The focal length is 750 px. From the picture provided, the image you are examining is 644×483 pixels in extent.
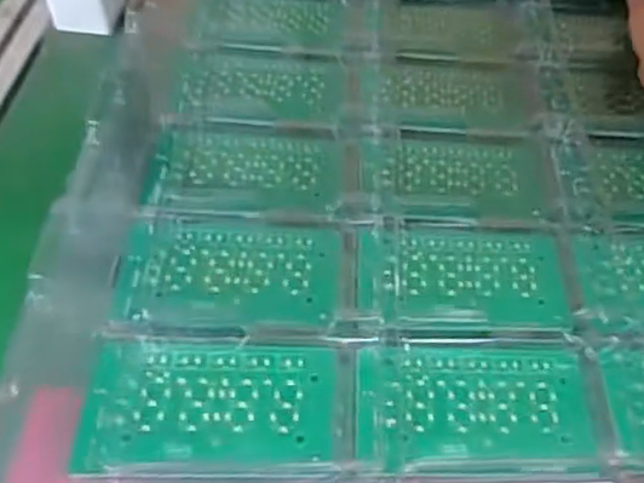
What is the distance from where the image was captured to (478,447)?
337 mm

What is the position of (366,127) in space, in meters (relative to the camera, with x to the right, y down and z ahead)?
(0.027, -0.069, 0.449)

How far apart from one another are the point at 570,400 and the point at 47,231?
26.6 cm

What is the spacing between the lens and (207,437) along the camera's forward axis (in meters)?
0.344

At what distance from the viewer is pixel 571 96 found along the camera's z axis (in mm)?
471

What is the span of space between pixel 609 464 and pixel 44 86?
407mm

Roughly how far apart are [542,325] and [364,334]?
8.8 centimetres

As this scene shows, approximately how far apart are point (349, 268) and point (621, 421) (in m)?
0.150

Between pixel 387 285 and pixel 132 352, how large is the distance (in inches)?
4.84

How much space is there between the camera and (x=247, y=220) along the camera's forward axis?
41.4cm

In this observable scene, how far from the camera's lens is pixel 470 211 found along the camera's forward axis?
16.31 inches

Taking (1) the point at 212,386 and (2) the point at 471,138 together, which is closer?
(1) the point at 212,386

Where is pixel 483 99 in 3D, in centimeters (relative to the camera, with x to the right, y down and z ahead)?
(10.4, -9.1, 47.0)

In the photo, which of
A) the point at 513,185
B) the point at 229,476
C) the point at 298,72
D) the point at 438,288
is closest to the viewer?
the point at 229,476

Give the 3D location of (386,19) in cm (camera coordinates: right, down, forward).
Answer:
(4.5, -15.4, 50.9)

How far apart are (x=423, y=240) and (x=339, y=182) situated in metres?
0.061

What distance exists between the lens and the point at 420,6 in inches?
20.34

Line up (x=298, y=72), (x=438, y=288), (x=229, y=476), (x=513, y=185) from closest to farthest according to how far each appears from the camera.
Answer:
(x=229, y=476), (x=438, y=288), (x=513, y=185), (x=298, y=72)

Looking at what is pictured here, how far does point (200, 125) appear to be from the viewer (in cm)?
45.2

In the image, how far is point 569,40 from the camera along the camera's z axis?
503 millimetres

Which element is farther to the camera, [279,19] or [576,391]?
[279,19]

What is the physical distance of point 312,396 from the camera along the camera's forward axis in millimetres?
354
